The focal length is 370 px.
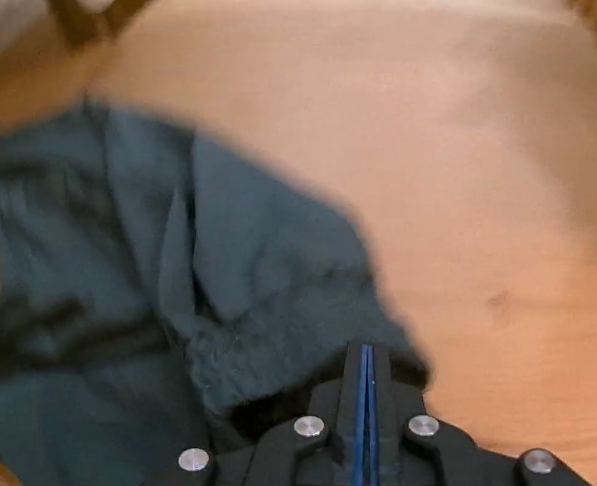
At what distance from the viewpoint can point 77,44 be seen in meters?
0.49

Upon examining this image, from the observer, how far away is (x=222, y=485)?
6.7 centimetres

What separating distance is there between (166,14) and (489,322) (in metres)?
0.58

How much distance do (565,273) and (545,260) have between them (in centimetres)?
2.0

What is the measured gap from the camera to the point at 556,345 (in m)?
0.21

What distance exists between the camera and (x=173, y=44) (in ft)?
1.38

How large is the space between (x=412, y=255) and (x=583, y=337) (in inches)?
5.65

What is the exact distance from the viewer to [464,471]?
0.191 feet

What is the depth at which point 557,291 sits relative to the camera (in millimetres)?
223

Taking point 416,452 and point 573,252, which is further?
point 573,252

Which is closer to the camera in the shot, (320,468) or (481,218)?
(320,468)

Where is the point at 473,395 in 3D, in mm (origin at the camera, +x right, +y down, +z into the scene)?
(108, 97, 204)

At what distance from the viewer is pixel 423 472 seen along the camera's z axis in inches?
2.58

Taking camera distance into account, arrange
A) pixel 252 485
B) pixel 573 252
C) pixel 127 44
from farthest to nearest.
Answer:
pixel 127 44 → pixel 573 252 → pixel 252 485

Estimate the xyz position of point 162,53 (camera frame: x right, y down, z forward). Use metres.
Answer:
(-0.183, -0.239, 0.414)

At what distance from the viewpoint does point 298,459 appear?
2.81 inches

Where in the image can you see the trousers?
[122,243]

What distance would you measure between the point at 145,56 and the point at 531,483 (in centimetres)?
52.8
